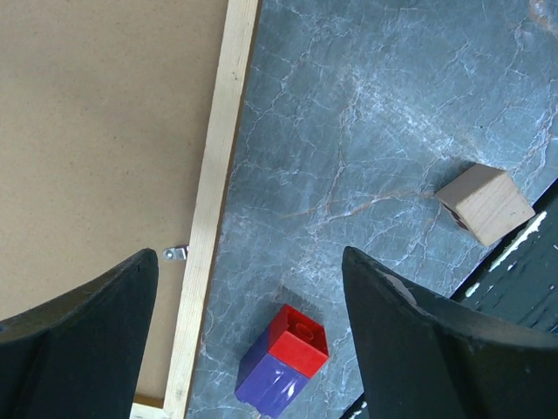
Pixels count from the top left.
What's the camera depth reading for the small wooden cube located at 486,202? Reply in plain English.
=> I'd estimate 0.200m.
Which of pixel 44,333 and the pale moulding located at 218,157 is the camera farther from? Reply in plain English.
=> The pale moulding located at 218,157, by depth.
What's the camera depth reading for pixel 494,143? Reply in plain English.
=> Close to 0.222m.
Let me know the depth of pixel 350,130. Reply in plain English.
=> Around 0.221m.
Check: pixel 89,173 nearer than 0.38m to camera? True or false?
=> True
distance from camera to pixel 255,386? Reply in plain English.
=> I'd say 0.230m.
